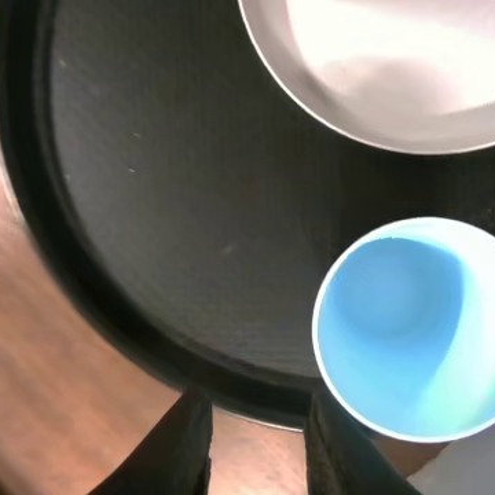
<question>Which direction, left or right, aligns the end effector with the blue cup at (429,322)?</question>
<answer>right</answer>
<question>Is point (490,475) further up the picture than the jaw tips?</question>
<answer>no</answer>
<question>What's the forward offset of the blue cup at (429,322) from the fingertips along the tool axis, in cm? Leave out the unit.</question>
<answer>11.6</answer>
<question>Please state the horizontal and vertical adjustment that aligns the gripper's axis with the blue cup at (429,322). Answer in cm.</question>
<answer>right by 8.6 and down by 5.6</answer>
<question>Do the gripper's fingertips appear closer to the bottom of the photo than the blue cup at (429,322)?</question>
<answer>yes</answer>
